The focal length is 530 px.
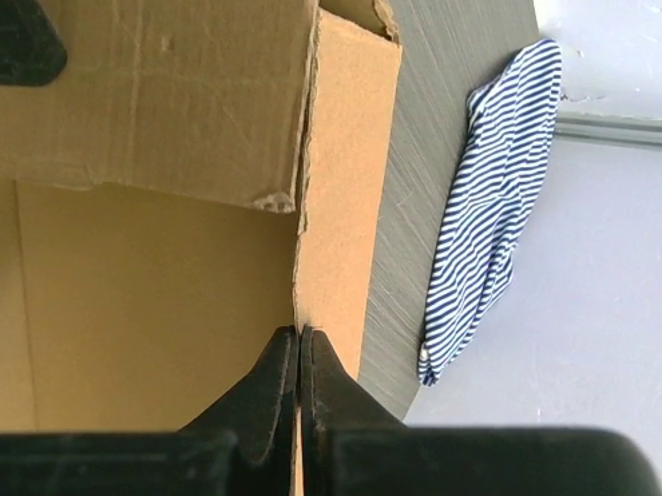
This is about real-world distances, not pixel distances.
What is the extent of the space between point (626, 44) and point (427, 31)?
0.34 meters

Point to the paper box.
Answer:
(153, 309)

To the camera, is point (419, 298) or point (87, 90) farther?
point (419, 298)

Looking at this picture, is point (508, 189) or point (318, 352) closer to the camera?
point (318, 352)

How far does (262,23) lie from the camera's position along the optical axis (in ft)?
0.38

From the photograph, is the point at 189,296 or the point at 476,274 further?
the point at 476,274

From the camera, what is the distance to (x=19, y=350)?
0.26 meters

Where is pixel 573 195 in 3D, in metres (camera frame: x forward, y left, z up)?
(0.786, -0.353, 0.075)

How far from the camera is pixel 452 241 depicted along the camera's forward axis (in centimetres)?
61.1

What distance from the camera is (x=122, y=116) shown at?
0.13 meters

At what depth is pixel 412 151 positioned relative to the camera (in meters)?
0.52

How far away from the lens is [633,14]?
0.63m

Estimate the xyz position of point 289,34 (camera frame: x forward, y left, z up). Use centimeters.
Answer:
(11.6, 0.9, 4.6)

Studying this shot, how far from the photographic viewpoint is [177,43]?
124mm

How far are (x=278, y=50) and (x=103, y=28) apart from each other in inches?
1.89

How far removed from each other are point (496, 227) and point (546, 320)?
6.01 inches

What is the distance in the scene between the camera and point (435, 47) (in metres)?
0.50

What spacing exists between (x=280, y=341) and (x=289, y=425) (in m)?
0.05
